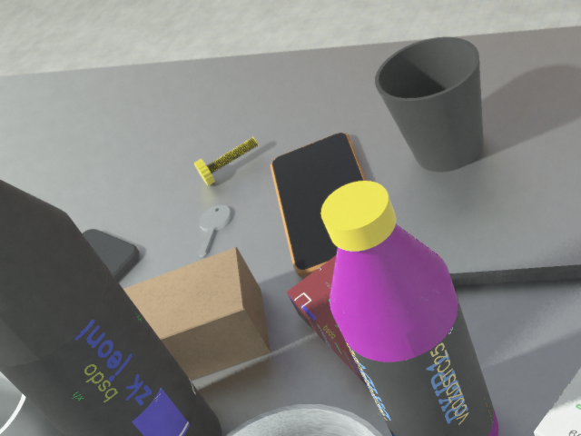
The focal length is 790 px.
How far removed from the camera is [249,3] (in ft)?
8.425

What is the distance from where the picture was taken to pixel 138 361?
42.8 cm

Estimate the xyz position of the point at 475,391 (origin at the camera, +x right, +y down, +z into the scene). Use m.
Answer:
(0.094, 0.088, 0.402)

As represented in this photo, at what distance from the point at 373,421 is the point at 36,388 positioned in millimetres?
196

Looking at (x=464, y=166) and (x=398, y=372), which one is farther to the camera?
(x=464, y=166)

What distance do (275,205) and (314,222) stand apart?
0.186ft

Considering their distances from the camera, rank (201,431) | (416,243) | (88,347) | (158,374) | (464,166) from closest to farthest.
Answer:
(416,243) < (88,347) < (158,374) < (201,431) < (464,166)

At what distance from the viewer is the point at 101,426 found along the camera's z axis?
1.405 feet

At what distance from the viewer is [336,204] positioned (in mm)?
343

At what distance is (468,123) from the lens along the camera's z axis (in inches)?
22.90

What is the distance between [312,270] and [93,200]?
0.281m

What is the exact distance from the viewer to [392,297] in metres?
0.347

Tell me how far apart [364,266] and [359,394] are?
0.173 metres

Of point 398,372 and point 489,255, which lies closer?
point 398,372

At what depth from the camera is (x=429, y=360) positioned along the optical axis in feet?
1.203

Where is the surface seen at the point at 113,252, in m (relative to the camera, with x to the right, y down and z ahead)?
(-0.151, 0.029, 0.675)

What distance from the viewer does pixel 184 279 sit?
553 mm
